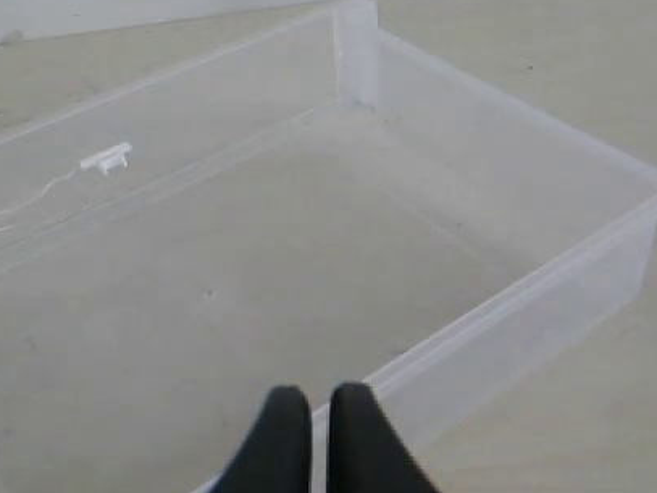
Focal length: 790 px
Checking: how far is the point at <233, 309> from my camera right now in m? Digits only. 0.382
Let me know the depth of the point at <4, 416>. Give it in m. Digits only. 0.345
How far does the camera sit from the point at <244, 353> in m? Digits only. 0.359
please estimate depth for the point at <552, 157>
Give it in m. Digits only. 0.374
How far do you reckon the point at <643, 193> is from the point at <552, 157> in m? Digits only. 0.050
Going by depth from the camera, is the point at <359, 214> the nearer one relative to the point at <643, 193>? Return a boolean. false
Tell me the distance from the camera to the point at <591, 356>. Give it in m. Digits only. 0.339
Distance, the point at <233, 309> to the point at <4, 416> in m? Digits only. 0.109
